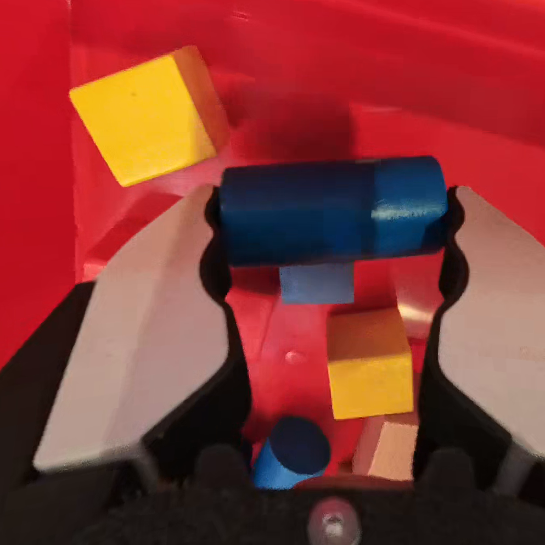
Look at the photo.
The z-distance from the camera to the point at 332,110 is 5.6 inches.
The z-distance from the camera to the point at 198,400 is 2.8 inches.
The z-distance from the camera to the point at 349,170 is 4.6 inches.
